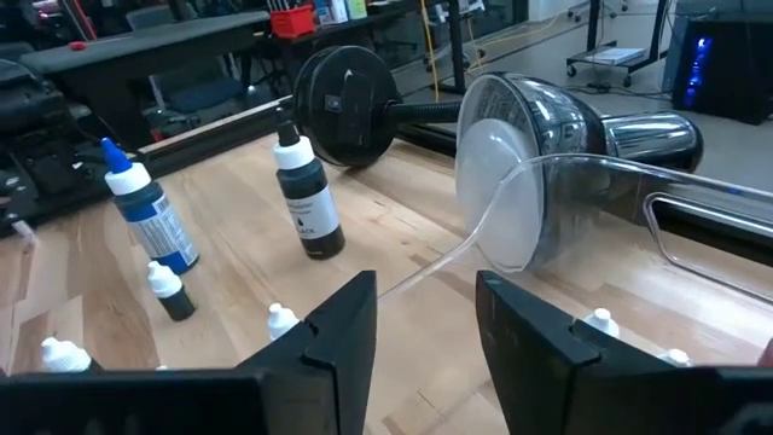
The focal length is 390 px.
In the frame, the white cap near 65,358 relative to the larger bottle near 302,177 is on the left.
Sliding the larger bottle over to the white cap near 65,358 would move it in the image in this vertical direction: down.
